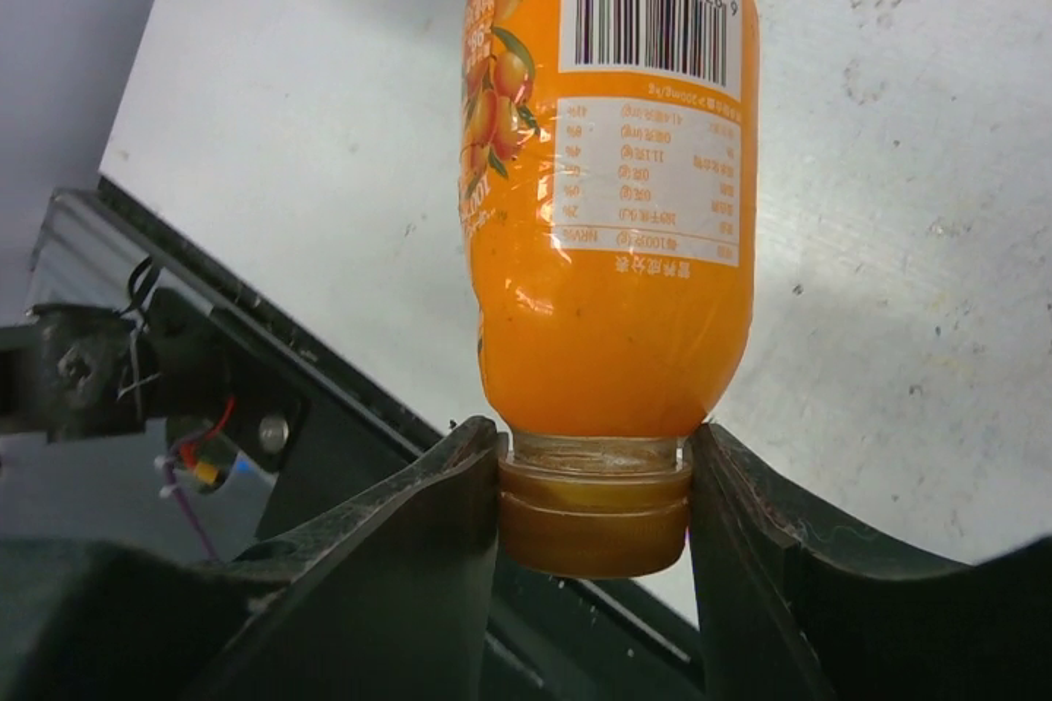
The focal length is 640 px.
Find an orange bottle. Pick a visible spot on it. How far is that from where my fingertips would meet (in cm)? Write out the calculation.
Where the fingertips would meet: pixel (593, 427), depth: about 14.9 cm
Orange bottle: pixel (608, 146), depth: about 10.5 cm
Forward = object depth - fingertip depth = 10.5 - 14.9 = -4.4 cm
Right of the fingertips: about 0.3 cm
Down from the fingertips: about -5.2 cm
Total distance = sqrt(forward^2 + right^2 + down^2) = sqrt((-4.4)^2 + 0.3^2 + (-5.2)^2) = 6.8 cm
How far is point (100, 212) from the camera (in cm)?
59.0
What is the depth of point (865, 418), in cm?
32.6
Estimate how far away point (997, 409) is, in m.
0.303
